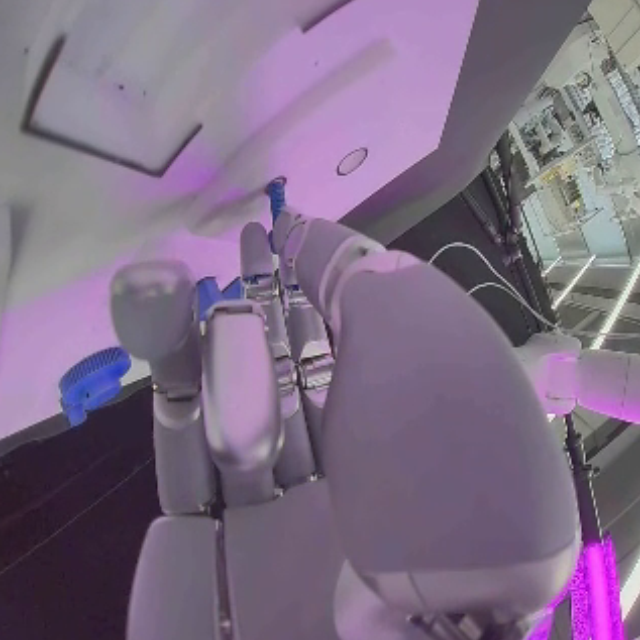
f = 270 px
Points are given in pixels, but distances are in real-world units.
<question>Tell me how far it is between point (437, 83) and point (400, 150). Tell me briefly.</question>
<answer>roughly 63mm</answer>
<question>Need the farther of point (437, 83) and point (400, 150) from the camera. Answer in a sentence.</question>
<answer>The farther one is point (400, 150).</answer>
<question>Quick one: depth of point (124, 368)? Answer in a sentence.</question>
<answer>Point (124, 368) sits about 192mm away.</answer>
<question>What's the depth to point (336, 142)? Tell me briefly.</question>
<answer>136mm or so.</answer>
